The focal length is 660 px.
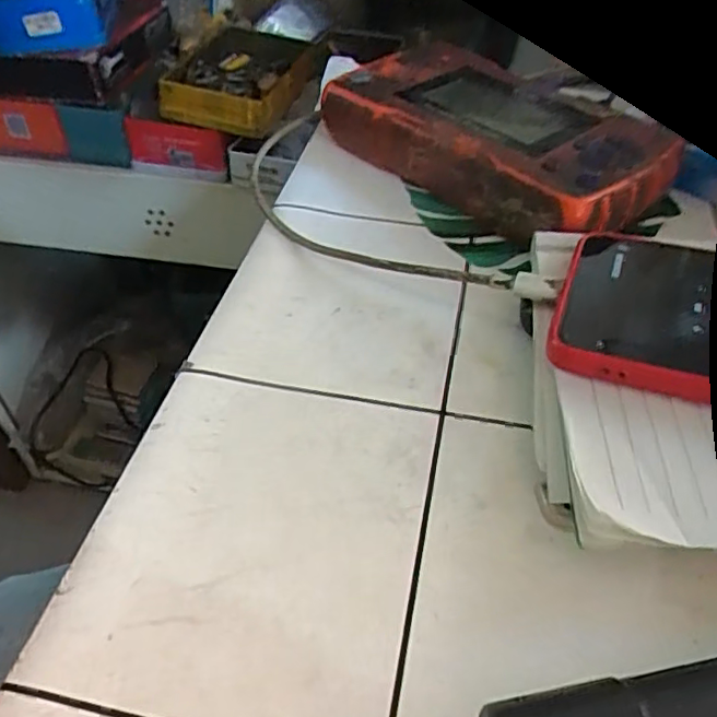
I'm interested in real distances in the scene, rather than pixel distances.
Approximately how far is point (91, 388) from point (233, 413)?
2.739ft

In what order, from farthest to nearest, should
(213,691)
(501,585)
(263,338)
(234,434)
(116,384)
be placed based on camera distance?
(116,384), (263,338), (234,434), (501,585), (213,691)

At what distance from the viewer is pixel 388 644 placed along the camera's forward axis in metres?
0.188

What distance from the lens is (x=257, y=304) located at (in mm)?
286

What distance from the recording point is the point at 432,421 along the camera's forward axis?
0.246m

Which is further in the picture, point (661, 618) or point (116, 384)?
point (116, 384)

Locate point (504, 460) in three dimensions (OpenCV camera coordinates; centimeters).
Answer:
(5.1, 3.6, 23.3)

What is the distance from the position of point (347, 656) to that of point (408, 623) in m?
0.020

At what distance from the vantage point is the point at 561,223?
292 mm

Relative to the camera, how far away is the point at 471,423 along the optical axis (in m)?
0.245

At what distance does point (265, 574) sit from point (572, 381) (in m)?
0.124

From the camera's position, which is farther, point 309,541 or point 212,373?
point 212,373

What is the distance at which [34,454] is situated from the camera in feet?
3.441

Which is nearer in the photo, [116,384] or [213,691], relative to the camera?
[213,691]

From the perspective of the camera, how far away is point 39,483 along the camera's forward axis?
1.081 meters

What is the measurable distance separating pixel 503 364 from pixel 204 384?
0.385 ft

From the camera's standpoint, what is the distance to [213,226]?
660 mm

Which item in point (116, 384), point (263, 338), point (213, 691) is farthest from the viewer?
point (116, 384)

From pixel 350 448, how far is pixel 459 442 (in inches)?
1.57

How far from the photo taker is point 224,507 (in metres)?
0.220

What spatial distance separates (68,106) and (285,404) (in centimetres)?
52.7

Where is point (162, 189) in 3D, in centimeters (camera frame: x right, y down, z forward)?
(-19.1, -16.4, 64.7)

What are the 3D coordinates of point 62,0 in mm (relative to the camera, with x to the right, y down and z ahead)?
(-261, -316, 587)
